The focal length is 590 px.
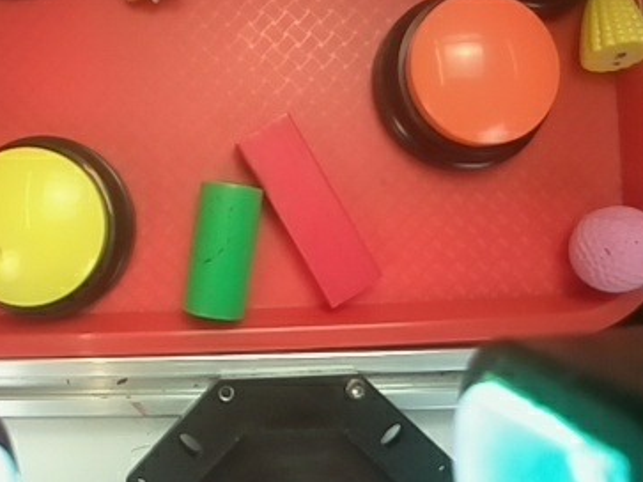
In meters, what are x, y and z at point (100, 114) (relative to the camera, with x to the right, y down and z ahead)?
(-0.109, -0.063, 0.278)

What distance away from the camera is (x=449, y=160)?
0.293 metres

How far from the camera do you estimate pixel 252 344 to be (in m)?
0.274

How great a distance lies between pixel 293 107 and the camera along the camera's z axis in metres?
0.294

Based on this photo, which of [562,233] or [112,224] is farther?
[562,233]

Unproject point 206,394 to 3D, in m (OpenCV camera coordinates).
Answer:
(-0.052, 0.070, 0.264)

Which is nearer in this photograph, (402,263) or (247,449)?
(247,449)

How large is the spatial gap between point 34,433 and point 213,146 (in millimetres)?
166

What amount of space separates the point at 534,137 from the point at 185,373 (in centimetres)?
21.4

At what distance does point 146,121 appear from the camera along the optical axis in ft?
0.925

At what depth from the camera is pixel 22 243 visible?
233 millimetres

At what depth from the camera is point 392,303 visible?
0.299 meters

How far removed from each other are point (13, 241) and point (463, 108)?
20.6 cm

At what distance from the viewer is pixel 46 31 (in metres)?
0.275

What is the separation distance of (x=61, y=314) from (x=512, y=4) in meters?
0.253

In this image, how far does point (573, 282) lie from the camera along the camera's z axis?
1.043ft

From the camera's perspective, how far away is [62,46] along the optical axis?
0.905 ft

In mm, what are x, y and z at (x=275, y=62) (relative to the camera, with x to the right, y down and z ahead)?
(-22, -90, 293)

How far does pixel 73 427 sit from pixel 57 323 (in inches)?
2.07

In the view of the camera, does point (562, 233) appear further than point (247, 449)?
Yes

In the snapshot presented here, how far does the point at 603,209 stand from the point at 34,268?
275mm
